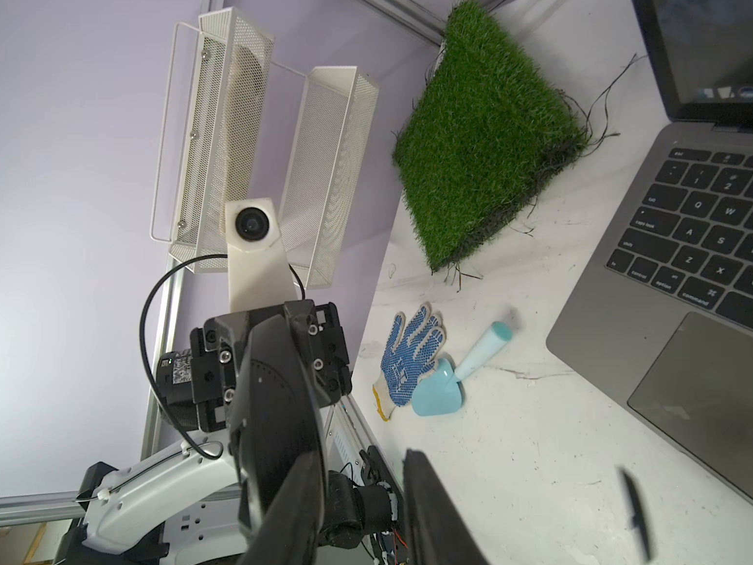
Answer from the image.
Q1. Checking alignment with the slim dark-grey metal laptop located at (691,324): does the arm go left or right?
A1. Right.

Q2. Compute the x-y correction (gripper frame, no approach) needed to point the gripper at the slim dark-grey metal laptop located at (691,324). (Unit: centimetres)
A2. Right by 25.0 centimetres, down by 4.7 centimetres.

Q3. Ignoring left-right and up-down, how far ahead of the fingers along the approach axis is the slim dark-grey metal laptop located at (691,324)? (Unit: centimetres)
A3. Around 14.7 centimetres.

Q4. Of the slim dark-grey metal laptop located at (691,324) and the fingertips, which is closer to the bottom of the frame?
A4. The fingertips.

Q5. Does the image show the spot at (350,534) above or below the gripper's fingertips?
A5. Below.

